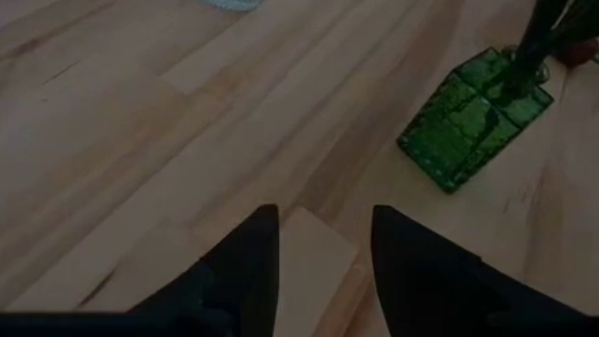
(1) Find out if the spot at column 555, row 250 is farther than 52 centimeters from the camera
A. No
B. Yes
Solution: A
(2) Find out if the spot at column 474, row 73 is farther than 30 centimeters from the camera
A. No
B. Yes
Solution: A
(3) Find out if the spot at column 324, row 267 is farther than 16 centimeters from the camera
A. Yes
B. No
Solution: A
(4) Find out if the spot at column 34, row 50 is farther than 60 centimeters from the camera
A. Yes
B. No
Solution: B
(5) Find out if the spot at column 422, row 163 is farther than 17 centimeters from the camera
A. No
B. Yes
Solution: B
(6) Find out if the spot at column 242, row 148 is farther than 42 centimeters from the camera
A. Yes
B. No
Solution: B
